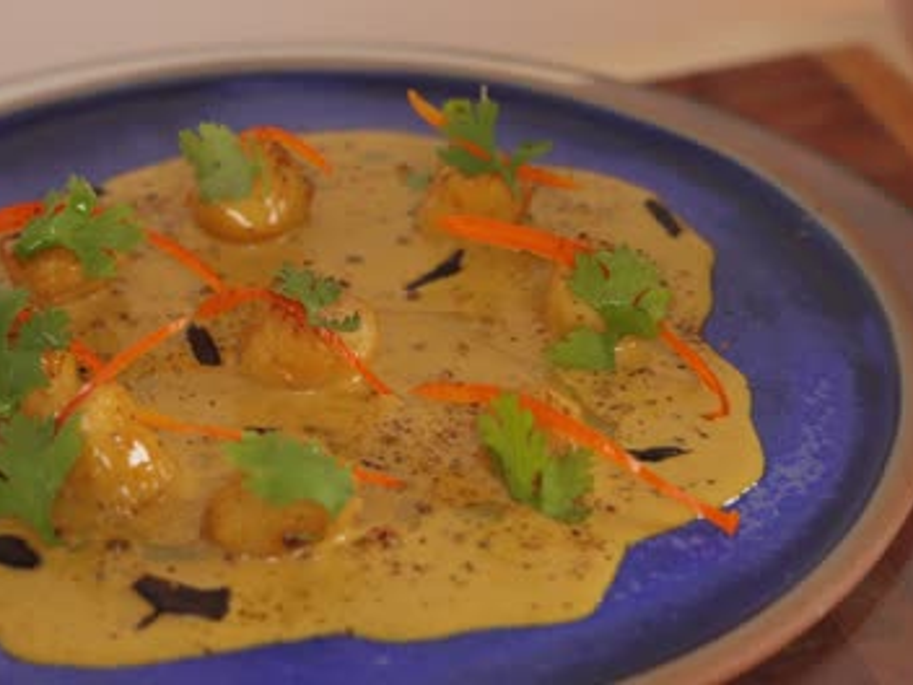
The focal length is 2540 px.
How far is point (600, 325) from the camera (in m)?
0.57
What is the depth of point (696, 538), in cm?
51.5
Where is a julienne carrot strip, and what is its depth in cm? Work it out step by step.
Pixel: (582, 439)
Endpoints: (421, 385), (740, 517)
Apparent size = √((740 - 421)² + (517 - 385)²) = 345 px
True size ≈ 7.1 cm
Depth = focal length × true size / apparent size = 2540 × 7.1 / 345 = 52.3 cm
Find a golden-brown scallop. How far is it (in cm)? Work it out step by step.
Pixel: (105, 452)
Endpoints: (58, 354), (133, 517)
Apparent size = √((133 - 58)² + (517 - 354)²) = 179 px
True size ≈ 3.7 cm
Depth = focal length × true size / apparent size = 2540 × 3.7 / 179 = 52.5 cm
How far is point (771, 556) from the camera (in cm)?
50.9
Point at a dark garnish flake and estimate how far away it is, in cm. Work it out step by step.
Pixel: (180, 600)
Endpoints: (136, 592), (226, 605)
Apparent size = √((226 - 136)² + (605 - 592)²) = 91 px
True size ≈ 1.8 cm
Depth = focal length × true size / apparent size = 2540 × 1.8 / 91 = 50.2 cm
